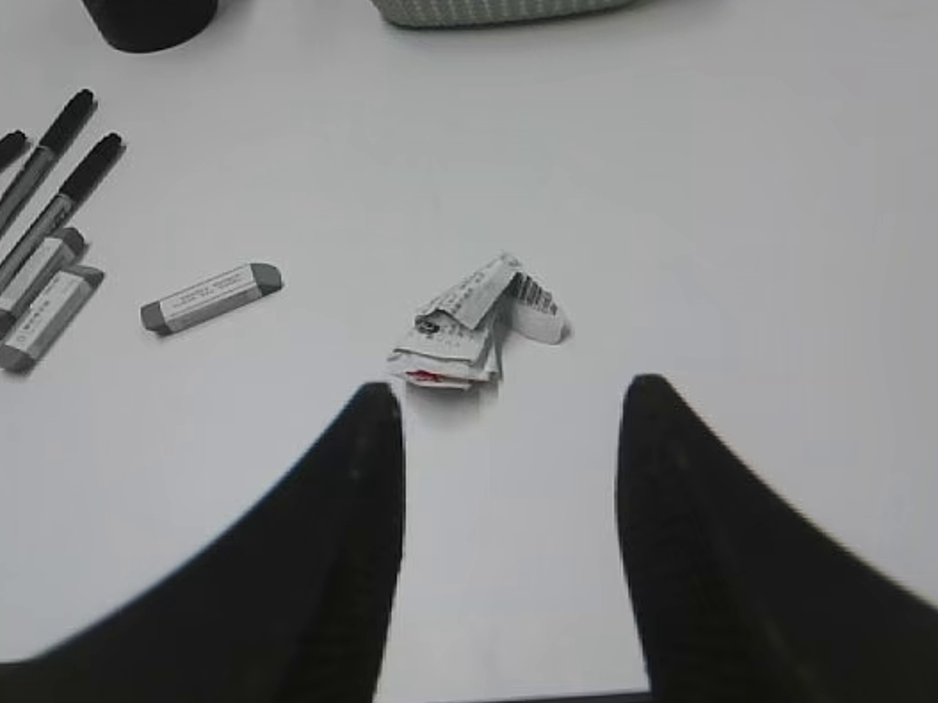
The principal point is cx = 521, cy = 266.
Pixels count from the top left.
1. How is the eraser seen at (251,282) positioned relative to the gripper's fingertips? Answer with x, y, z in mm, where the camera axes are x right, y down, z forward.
(-120, -18, 273)
